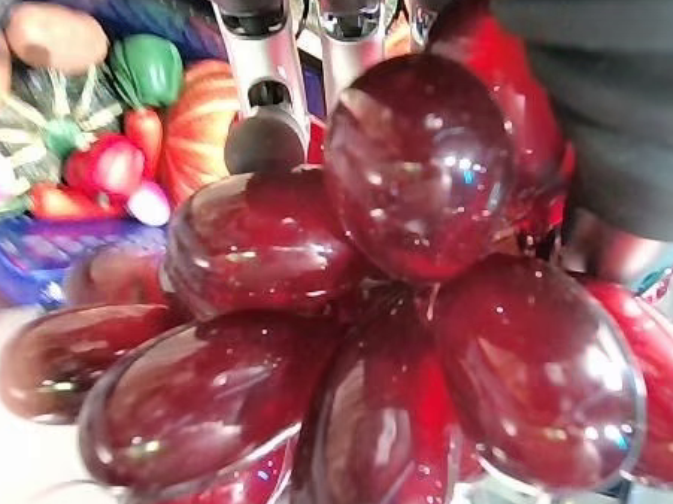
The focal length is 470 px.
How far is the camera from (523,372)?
6.3cm

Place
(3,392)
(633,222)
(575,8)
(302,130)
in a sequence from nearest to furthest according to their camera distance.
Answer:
(575,8) < (633,222) < (3,392) < (302,130)

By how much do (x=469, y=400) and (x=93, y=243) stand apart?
59.4 centimetres

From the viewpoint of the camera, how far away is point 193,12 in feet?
1.746

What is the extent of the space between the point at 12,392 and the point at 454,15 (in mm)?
103

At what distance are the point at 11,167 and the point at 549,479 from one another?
24.66 inches

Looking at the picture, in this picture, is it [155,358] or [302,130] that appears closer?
[155,358]

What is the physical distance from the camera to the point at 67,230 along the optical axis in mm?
583

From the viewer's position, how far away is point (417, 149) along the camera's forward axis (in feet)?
0.196

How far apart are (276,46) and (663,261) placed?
10.3 cm

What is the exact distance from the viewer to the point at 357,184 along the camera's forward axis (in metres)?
0.065

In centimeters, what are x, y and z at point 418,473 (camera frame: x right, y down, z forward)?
(1.2, 3.4, 7.0)

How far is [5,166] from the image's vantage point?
54.1cm

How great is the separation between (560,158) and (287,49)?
8.5 cm

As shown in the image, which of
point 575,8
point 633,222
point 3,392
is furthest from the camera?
point 3,392

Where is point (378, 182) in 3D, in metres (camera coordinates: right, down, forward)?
(0.006, -0.009, 0.063)

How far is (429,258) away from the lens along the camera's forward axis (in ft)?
0.216

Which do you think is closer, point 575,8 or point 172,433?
point 575,8

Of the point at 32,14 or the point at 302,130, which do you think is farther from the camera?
the point at 32,14

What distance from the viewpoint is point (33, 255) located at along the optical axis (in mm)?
486

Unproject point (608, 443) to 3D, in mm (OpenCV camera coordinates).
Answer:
(36, 26, 59)

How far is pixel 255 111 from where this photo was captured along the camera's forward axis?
5.30 inches

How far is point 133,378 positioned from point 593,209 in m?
0.078
